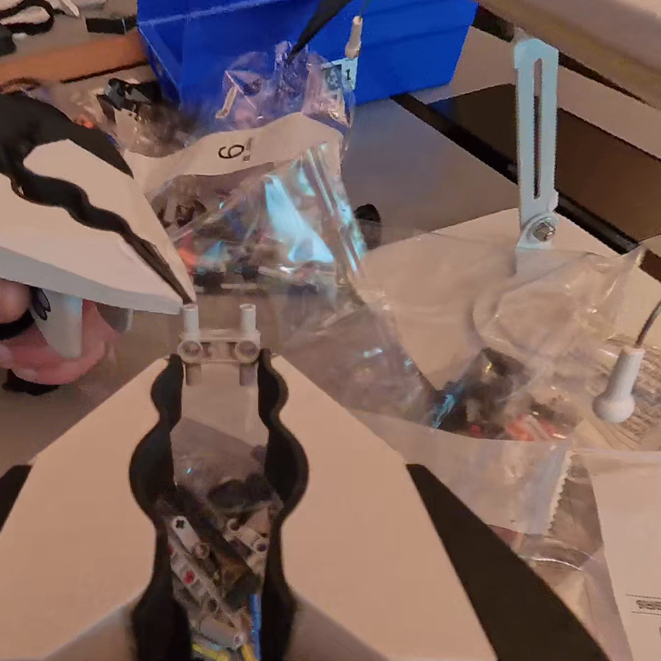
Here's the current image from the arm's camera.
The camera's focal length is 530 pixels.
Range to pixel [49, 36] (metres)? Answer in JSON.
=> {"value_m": 0.646}
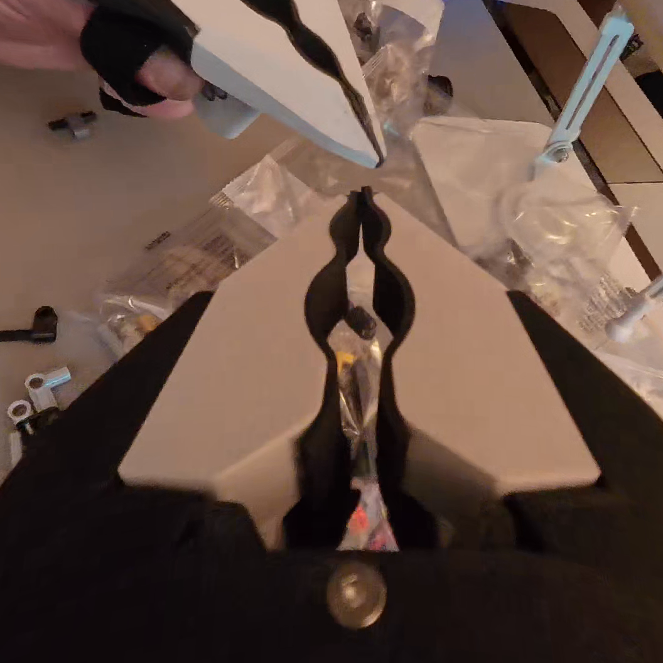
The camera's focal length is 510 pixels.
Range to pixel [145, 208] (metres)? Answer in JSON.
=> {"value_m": 0.273}
